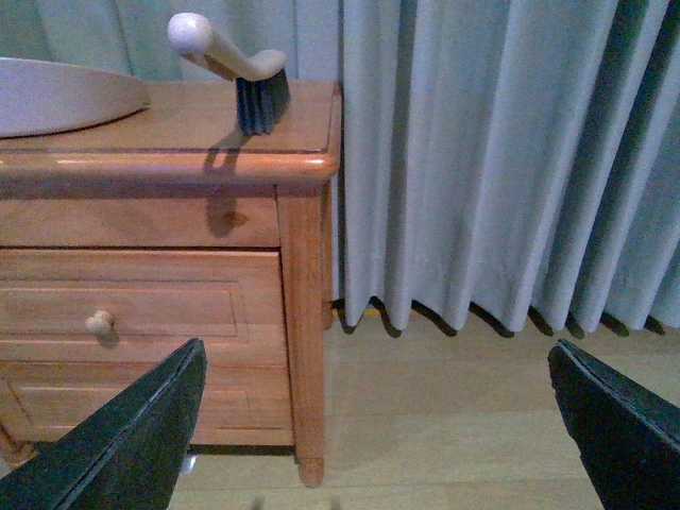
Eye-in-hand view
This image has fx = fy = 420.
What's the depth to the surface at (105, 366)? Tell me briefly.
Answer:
The depth of the surface at (105, 366) is 493 mm.
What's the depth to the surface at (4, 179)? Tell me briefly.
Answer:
The depth of the surface at (4, 179) is 366 mm.
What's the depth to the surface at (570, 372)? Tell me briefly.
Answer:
The depth of the surface at (570, 372) is 93 mm.
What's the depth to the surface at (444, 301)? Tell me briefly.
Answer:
The depth of the surface at (444, 301) is 945 mm.
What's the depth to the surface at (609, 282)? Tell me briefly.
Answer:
The depth of the surface at (609, 282) is 863 mm.
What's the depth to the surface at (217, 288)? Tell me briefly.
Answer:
The depth of the surface at (217, 288) is 434 mm.
